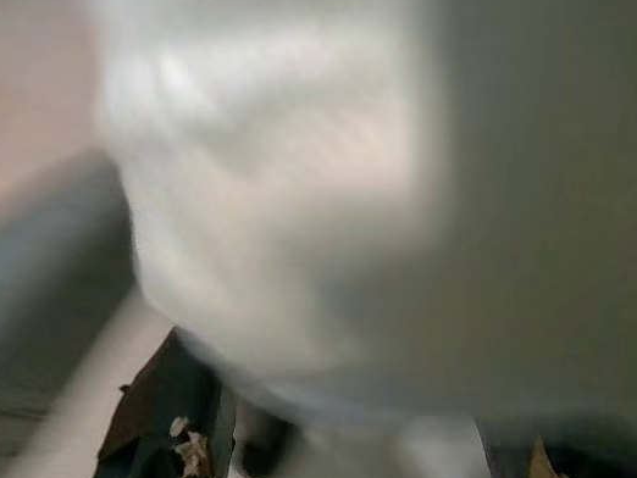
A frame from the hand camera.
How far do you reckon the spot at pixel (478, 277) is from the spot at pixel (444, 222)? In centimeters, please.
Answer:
0.9 cm
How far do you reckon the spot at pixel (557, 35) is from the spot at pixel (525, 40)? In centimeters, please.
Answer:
0.4 cm
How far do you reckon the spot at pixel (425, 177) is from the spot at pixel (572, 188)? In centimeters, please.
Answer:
2.0 cm
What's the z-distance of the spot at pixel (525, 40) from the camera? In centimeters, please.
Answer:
That's 7.2 cm.
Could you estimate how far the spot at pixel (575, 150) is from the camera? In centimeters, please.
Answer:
6.9 cm, roughly.
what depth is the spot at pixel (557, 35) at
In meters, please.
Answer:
About 0.071 m from the camera.
